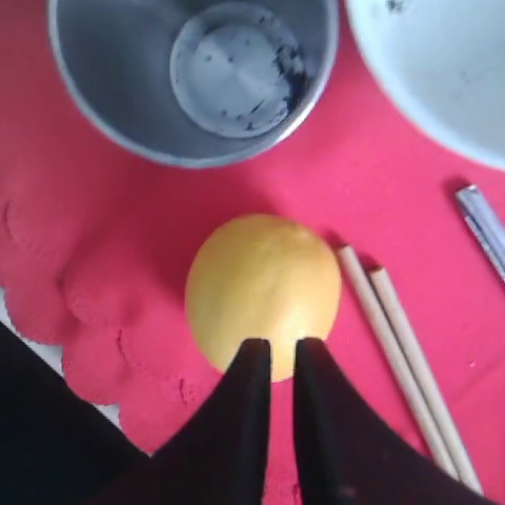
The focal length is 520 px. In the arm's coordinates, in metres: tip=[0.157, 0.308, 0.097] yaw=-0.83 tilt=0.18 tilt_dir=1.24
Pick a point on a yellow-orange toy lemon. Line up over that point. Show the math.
Yellow-orange toy lemon: at (264, 278)
Where the gripper would land: (296, 301)
Offset right in the picture ≈ -0.011 m
Offset up in the picture ≈ 0.007 m
Picture right, in the arm's axes = (cos(yaw), sin(yaw)) = (cos(-0.83), sin(-0.83)) = (0.675, -0.738)
Picture up, in the arm's axes = (-sin(yaw), cos(yaw)) = (0.738, 0.675)
Move = offset right · picture right + offset up · picture up = -0.011 · (0.675, -0.738) + 0.007 · (0.738, 0.675) = (-0.002, 0.013) m
New position = tip + move = (0.157, 0.308) + (-0.002, 0.013) = (0.155, 0.321) m
Distance to move = √((-0.002)² + 0.013²) = 0.013 m
Lined up already (within 0.02 m)? 0.013 < 0.02, so yes
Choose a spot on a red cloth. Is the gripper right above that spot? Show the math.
Red cloth: at (88, 231)
Where the gripper would land: (296, 301)
Offset right in the picture ≈ -0.092 m
Offset up in the picture ≈ 0.011 m
Picture right, in the arm's axes = (cos(yaw), sin(yaw)) = (cos(-0.83), sin(-0.83)) = (0.675, -0.738)
Picture up, in the arm's axes = (-sin(yaw), cos(yaw)) = (0.738, 0.675)
Move = offset right · picture right + offset up · picture up = -0.092 · (0.675, -0.738) + 0.011 · (0.738, 0.675) = (-0.054, 0.075) m
New position = tip + move = (0.157, 0.308) + (-0.054, 0.075) = (0.103, 0.383) m
Distance to move = √((-0.054)² + 0.075²) = 0.092 m
Lined up (within 0.02 m)? 0.092 ≥ 0.02, so no
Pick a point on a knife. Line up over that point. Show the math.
Knife: at (482, 220)
Where the gripper would land: (296, 301)
Offset right in the picture ≈ 0.074 m
Offset up in the picture ≈ 0.020 m
Picture right, in the arm's axes = (cos(yaw), sin(yaw)) = (cos(-0.83), sin(-0.83)) = (0.675, -0.738)
Picture up, in the arm's axes = (-sin(yaw), cos(yaw)) = (0.738, 0.675)
Move = offset right · picture right + offset up · picture up = 0.074 · (0.675, -0.738) + 0.020 · (0.738, 0.675) = (0.065, -0.041) m
New position = tip + move = (0.157, 0.308) + (0.065, -0.041) = (0.222, 0.267) m
Distance to move = √(0.065² + (-0.041)²) = 0.077 m
Lined up already (within 0.02 m)? 0.077 ≥ 0.02, so no
